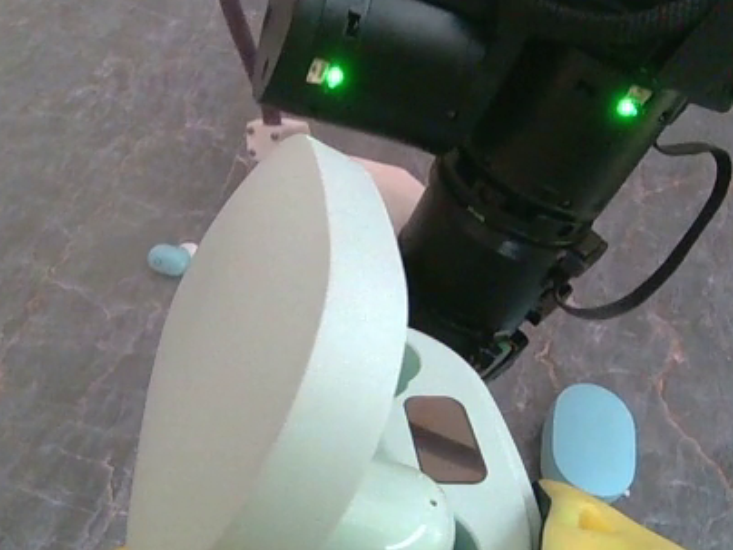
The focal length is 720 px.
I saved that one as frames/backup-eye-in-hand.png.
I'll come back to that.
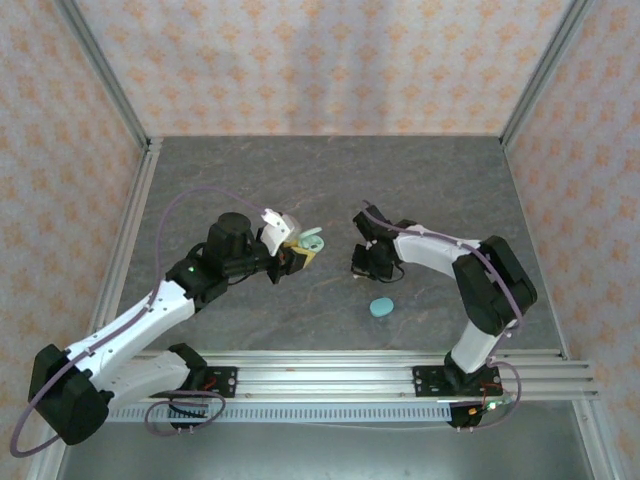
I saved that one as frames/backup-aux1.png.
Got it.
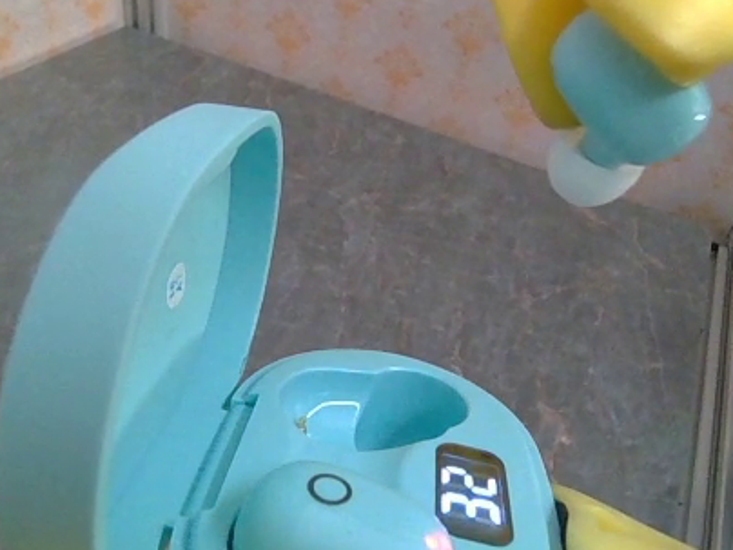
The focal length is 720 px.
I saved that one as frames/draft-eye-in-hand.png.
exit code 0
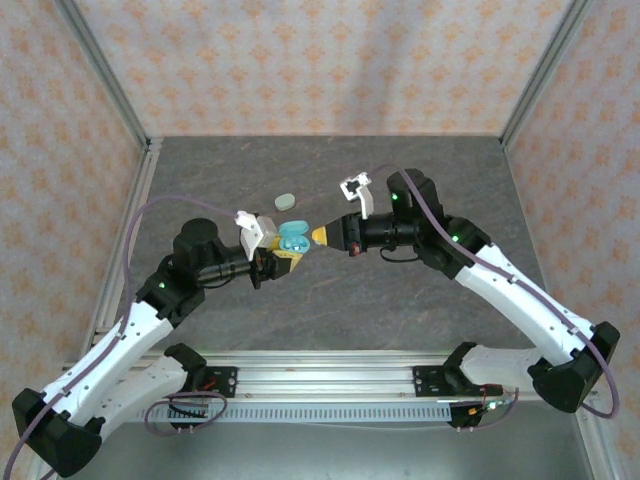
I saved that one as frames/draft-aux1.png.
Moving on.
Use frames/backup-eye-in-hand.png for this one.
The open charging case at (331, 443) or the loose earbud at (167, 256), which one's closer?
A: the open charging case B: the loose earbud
A
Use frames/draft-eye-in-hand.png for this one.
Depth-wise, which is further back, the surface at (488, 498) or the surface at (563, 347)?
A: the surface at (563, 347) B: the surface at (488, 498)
A
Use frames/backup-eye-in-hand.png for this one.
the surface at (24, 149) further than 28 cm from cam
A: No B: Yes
B
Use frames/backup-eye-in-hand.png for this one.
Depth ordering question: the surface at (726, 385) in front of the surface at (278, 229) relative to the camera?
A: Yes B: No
B
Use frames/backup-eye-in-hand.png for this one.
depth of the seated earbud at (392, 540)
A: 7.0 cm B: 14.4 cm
A
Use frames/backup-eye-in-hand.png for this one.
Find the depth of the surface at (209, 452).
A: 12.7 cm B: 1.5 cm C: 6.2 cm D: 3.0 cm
C
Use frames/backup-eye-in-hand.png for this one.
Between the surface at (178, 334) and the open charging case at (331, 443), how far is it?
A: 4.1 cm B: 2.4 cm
A
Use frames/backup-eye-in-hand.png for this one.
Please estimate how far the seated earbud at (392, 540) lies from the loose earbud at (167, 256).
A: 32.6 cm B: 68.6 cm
A
